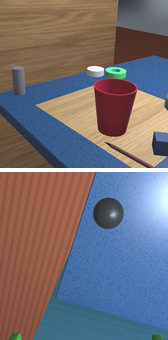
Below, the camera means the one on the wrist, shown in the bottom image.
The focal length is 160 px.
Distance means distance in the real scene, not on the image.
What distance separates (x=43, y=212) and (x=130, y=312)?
2.830 ft

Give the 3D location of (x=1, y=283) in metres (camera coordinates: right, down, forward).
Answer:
(-0.609, 0.207, 1.265)

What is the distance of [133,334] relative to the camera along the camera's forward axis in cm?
34.7

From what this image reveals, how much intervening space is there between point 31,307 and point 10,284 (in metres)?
0.244

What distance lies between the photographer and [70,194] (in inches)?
39.29

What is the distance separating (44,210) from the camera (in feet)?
3.428

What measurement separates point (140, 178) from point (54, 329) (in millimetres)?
308

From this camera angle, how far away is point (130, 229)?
310 mm

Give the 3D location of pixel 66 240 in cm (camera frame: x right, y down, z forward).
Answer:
(-11.7, -10.1, 110.9)

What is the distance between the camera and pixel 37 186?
0.997 meters

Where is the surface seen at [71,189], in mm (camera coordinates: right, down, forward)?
(-73, -399, 988)

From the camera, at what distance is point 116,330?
1.129 ft

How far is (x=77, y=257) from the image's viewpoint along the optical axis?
0.339m

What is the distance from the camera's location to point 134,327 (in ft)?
1.208

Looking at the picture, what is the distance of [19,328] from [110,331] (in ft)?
4.291

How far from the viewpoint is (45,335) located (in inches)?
11.22
